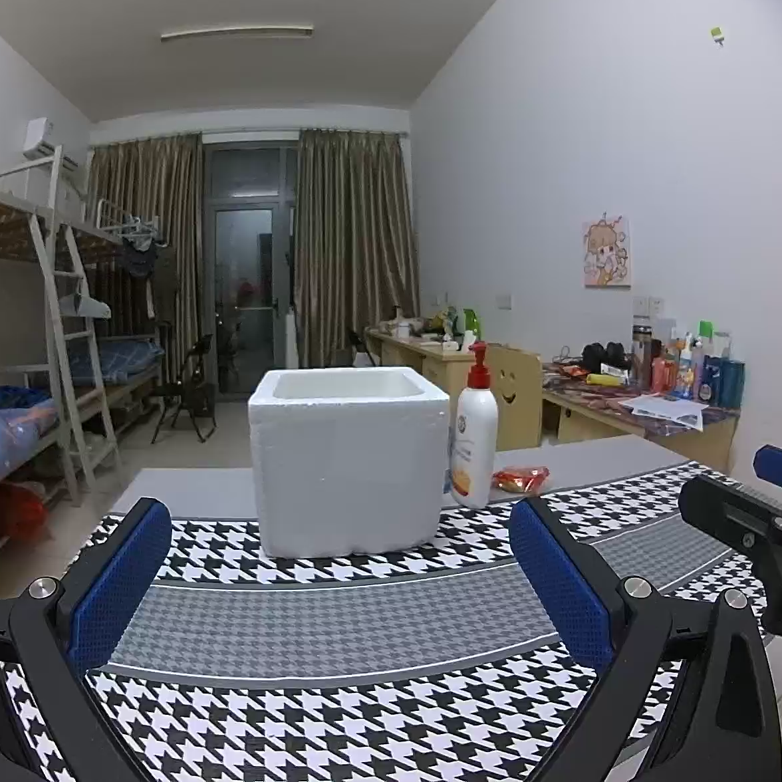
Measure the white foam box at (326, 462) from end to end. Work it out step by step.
Actual size ≈ 17.5 cm
Edge pixels: (253, 465), (447, 458)
Size in pixels = √((447 − 253)² + (465 − 458)²) = 194 px
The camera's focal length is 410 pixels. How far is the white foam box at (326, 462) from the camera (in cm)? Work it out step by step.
Distance = focal length × actual size / size in pixels = 410 × 17.5 / 194 = 37.0 cm
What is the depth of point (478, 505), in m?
0.460
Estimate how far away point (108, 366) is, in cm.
284.9
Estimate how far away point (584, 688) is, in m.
0.181
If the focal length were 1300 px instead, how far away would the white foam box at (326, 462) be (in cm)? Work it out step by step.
Distance = focal length × actual size / size in pixels = 1300 × 17.5 / 194 = 117.3 cm
